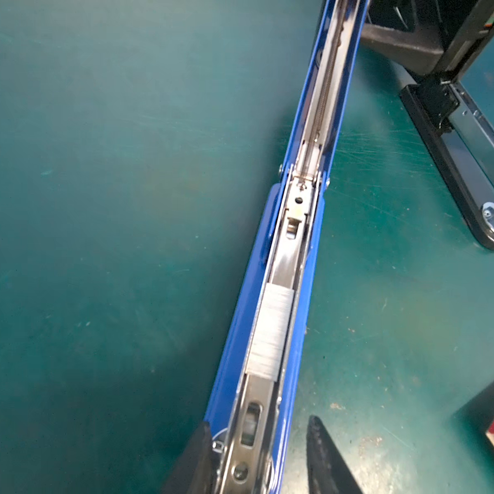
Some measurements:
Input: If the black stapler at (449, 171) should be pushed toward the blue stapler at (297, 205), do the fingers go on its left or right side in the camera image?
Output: right
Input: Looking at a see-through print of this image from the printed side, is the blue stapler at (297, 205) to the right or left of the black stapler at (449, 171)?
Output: left
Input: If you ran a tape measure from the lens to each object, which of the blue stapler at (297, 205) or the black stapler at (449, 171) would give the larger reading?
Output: the black stapler
